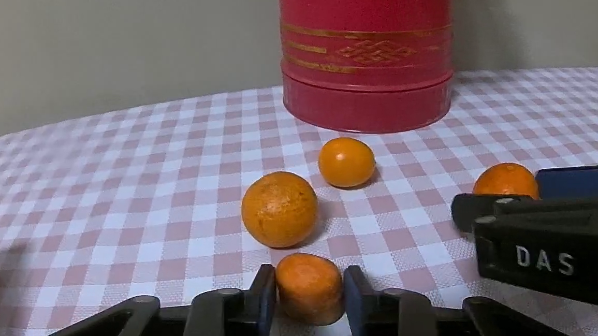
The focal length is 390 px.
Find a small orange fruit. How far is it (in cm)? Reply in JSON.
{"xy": [280, 203], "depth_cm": 18.0}
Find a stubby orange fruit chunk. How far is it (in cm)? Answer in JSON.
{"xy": [505, 177], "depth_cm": 18.2}
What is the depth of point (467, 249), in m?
0.185
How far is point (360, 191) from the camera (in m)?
0.232
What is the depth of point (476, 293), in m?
0.161
